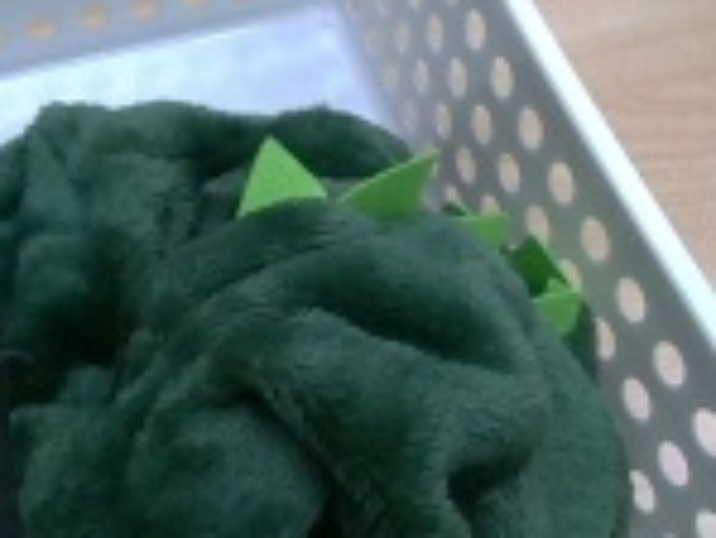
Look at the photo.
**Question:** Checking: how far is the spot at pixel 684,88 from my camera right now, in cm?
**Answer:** 31.1 centimetres

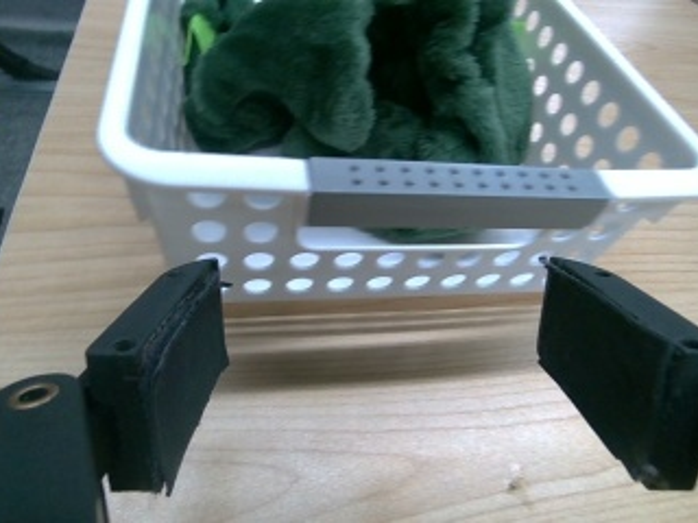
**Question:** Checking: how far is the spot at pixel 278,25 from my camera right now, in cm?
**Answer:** 14.8 centimetres

